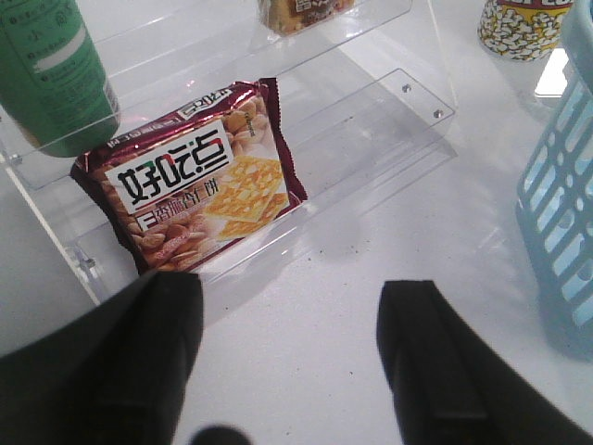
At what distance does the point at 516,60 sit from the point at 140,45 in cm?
43.5

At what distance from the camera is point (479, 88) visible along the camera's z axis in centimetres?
50.0

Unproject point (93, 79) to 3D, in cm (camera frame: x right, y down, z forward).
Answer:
(-12.7, -7.7, 28.6)

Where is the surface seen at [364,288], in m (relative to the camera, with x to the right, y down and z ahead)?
(0.054, 0.070, 0.367)

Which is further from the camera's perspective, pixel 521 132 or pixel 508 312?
pixel 521 132

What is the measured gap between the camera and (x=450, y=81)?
1.661 ft

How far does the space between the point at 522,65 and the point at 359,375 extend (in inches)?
15.64

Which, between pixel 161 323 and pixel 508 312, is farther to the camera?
pixel 508 312

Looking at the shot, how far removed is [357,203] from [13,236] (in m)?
0.301

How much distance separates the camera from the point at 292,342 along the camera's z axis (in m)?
0.343

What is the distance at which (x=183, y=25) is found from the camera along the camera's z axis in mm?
560

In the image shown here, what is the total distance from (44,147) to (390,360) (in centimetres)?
27.2

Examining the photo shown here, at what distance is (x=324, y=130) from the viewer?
465mm

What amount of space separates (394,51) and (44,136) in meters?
0.391

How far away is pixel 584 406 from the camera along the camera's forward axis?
320 millimetres

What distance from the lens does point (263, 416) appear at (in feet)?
1.032

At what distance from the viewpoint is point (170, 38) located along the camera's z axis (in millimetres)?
546

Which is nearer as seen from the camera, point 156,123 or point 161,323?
point 161,323

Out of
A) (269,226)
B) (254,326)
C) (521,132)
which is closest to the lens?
(254,326)

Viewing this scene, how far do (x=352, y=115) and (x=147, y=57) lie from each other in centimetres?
24.7

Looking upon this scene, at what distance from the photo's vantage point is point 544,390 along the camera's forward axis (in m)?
0.327

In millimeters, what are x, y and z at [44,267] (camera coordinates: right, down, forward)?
(-208, 54, 378)

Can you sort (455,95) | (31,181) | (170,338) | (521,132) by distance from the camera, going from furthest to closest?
(455,95) → (521,132) → (31,181) → (170,338)
